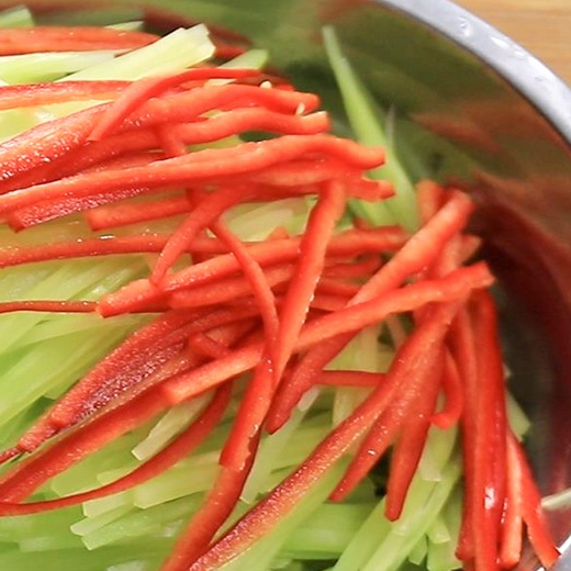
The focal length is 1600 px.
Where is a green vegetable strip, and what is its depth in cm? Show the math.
Pixel: (371, 137)
Edge pixels: (328, 25), (409, 230)
Size in the image = √((409 − 328)² + (230 − 25)²) = 220 px
Real size ≈ 4.5 cm
Depth = focal length × real size ÷ size in the image = 1600 × 4.5 ÷ 220 = 32.7 cm
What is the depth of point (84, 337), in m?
0.278
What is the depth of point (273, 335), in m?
0.269
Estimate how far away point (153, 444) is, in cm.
27.3
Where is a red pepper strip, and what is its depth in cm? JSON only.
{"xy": [147, 181], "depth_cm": 27.4}
